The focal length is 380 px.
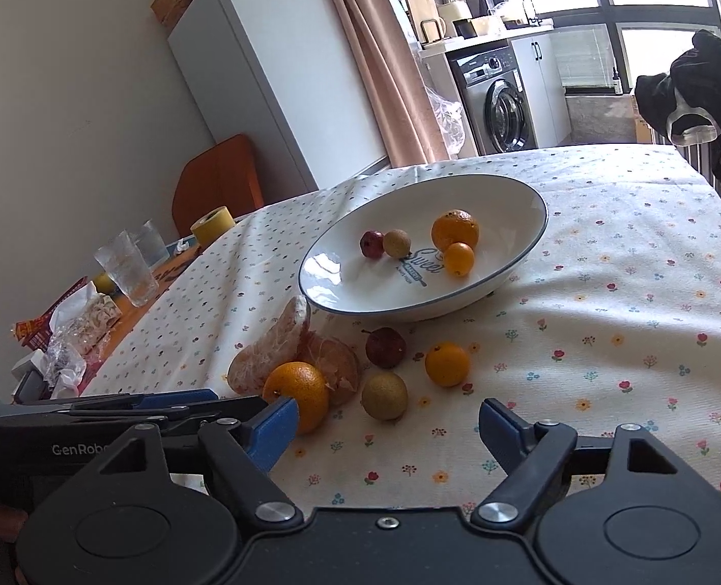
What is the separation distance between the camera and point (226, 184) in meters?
1.23

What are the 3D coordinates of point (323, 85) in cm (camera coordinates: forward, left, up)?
(109.7, 12.8, 67.1)

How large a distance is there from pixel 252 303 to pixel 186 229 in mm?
1155

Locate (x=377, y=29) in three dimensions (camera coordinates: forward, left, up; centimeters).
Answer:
(109.6, -4.0, 92.6)

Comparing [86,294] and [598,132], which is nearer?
[86,294]

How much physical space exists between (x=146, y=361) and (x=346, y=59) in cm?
115.7

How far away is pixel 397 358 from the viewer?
0.791ft

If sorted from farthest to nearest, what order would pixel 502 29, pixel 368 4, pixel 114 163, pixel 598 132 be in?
pixel 598 132 > pixel 502 29 > pixel 114 163 > pixel 368 4

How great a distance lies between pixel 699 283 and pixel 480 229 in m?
0.19

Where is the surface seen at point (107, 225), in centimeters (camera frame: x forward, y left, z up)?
(119.9, 97.1, 26.6)

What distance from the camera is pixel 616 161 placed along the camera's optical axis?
0.36 meters

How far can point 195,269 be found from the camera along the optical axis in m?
0.57

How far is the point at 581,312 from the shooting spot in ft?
0.68

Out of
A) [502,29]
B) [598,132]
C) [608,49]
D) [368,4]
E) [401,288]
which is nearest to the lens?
[401,288]

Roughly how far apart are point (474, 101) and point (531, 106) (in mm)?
622

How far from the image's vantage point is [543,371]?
19.3 cm

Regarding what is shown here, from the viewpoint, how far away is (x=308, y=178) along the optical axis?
3.763 feet

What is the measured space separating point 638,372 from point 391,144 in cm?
126.3

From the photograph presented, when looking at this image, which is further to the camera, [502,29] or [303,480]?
[502,29]

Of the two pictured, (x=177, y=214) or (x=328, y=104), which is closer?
(x=328, y=104)

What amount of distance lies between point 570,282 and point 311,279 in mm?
203

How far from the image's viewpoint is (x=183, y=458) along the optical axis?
79 millimetres

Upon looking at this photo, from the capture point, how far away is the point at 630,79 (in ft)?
5.95
